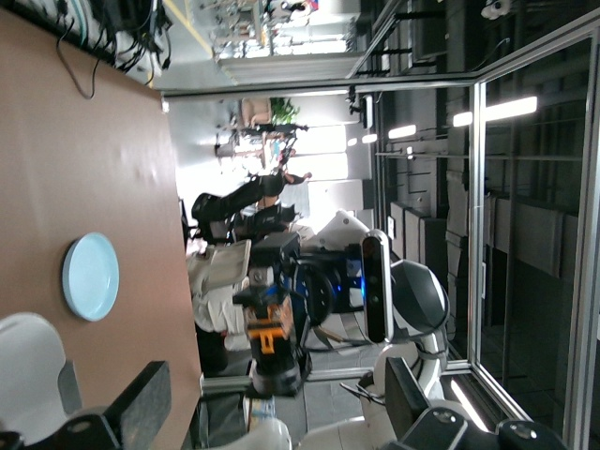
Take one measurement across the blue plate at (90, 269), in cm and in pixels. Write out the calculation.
Physical size ~ 18.3 cm
Edge pixels: (90, 233), (90, 321)
Size in the image = 321 - 233 = 88 px
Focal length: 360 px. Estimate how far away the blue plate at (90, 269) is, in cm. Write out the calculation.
Depth = focal length * physical size / size in the image = 360 * 18.3 / 88 = 74.9 cm
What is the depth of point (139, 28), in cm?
101.2
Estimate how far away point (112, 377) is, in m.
0.855
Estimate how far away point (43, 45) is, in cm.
69.8
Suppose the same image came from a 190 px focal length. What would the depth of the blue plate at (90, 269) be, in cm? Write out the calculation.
Depth = focal length * physical size / size in the image = 190 * 18.3 / 88 = 39.5 cm
